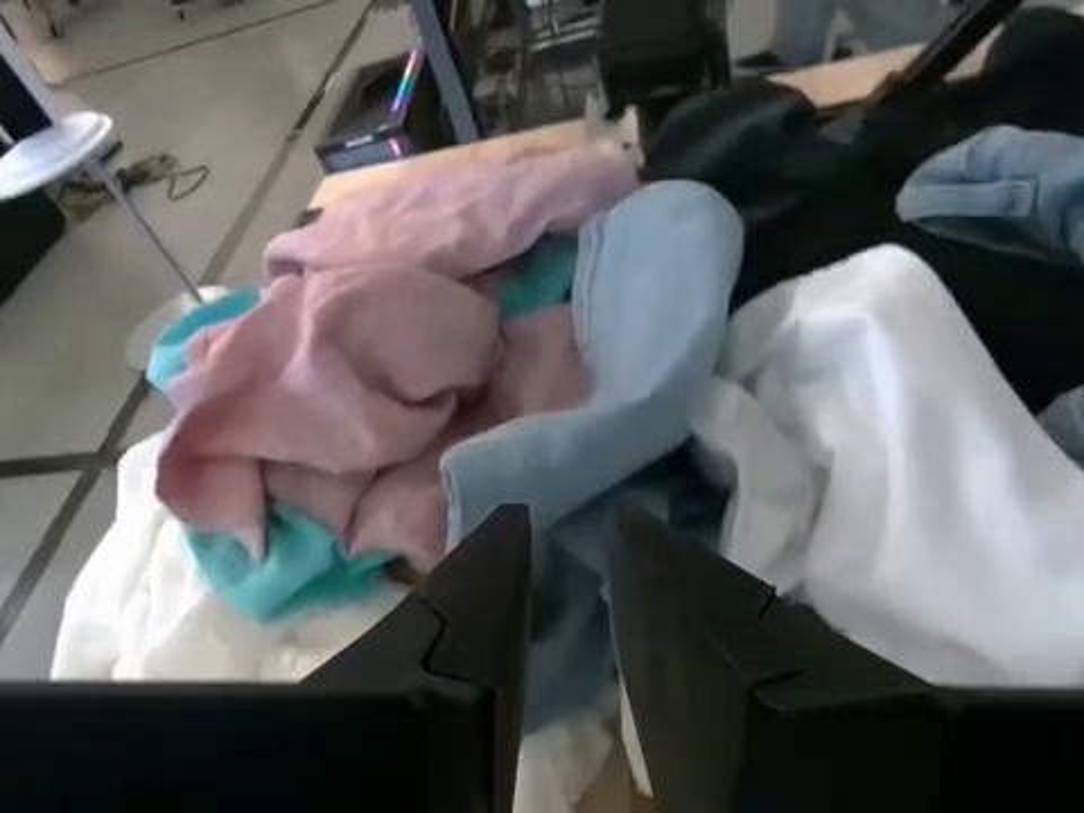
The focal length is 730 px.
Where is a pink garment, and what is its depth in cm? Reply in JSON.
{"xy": [333, 387], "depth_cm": 36.8}
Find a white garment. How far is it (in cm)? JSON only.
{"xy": [147, 624], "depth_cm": 39.2}
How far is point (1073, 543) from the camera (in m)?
0.192
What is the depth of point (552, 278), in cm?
39.9
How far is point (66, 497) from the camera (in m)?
2.044
